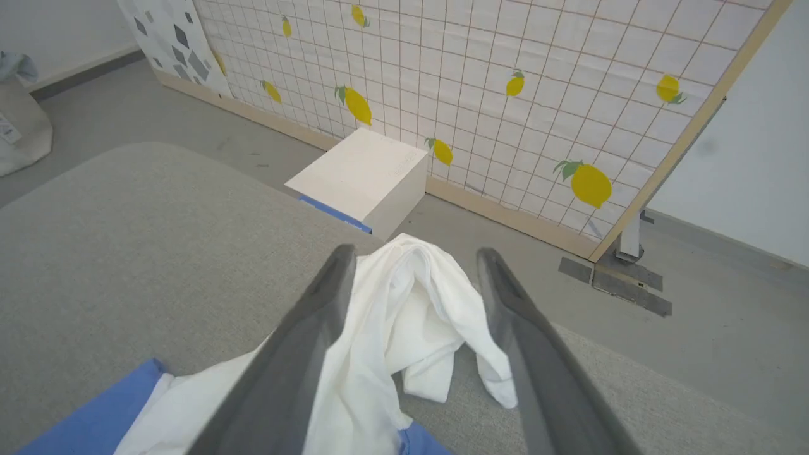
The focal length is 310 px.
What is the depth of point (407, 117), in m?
0.766
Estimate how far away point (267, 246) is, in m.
0.318
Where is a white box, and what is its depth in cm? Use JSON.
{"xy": [359, 177], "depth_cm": 73.8}
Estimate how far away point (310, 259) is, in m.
0.309
